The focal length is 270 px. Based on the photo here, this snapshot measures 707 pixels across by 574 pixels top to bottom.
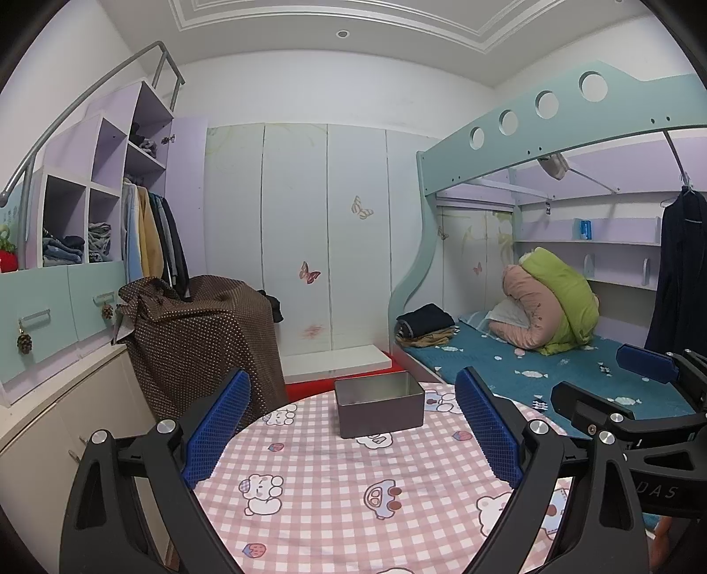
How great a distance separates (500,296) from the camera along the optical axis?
2027 mm

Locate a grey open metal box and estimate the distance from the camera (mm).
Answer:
(378,409), 407 mm

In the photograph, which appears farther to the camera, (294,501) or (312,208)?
(312,208)

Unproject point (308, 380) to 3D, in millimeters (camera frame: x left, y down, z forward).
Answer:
(246, 449, 1394)

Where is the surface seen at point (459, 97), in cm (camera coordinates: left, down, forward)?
(-89.1, -169.7, 175.9)

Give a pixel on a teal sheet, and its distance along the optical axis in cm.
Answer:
(552,375), 100.0 cm

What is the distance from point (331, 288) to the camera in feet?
5.550

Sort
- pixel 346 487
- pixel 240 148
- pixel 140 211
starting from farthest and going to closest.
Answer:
pixel 240 148 > pixel 140 211 > pixel 346 487

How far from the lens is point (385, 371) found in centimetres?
145.4

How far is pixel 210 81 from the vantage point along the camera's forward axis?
1.254 m

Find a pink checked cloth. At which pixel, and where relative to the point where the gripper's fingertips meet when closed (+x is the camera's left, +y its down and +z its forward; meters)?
(335, 489), offset (0.025, 0.221, 0.164)

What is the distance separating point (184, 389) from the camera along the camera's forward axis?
808 millimetres

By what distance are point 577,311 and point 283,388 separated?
1634 millimetres

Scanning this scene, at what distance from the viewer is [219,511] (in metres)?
0.233

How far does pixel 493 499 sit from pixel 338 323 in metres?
1.524

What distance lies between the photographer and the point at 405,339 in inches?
63.78

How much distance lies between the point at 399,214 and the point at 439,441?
61.60 inches

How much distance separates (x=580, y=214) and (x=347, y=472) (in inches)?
80.95

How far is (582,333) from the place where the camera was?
1136mm

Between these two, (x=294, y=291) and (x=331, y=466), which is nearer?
(x=331, y=466)
